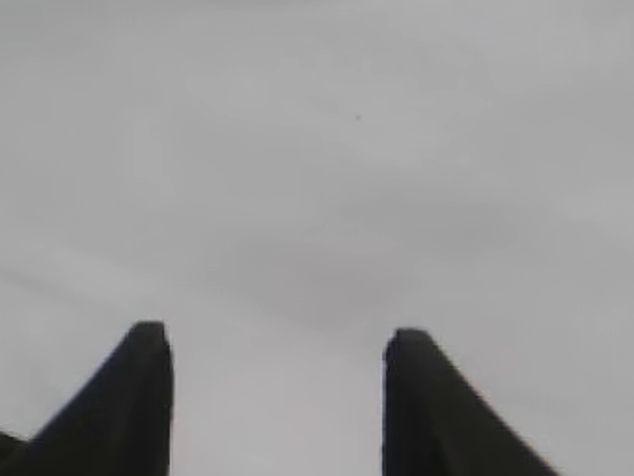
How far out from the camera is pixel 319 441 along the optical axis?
275 millimetres

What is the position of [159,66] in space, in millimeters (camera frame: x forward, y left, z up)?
(319, 53, 58)

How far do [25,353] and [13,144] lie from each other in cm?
7.0

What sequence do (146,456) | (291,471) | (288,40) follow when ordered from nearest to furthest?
(146,456) < (291,471) < (288,40)

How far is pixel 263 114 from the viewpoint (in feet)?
1.03

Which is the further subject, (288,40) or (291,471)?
(288,40)

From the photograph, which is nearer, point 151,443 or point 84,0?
point 151,443

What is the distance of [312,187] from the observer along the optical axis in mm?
303

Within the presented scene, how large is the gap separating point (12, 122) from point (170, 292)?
80mm

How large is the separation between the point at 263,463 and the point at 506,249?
3.81 inches

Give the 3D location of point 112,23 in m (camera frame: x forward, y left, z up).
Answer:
(0.325, 0.071, 0.074)

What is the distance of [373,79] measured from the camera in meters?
0.32

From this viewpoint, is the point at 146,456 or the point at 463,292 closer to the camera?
the point at 146,456

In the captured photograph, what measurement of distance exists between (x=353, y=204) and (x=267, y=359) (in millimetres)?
56

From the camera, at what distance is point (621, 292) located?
29.3 centimetres

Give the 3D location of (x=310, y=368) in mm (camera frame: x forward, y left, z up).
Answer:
(282, 2, -38)

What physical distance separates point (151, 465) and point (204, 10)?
0.25 metres

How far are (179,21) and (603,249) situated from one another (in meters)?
0.16

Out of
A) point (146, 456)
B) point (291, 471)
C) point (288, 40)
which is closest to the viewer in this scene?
point (146, 456)

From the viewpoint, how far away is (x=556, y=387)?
282mm

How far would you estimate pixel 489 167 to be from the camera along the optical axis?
1.008 feet

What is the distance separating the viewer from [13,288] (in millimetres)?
289

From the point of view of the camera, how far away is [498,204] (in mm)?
303
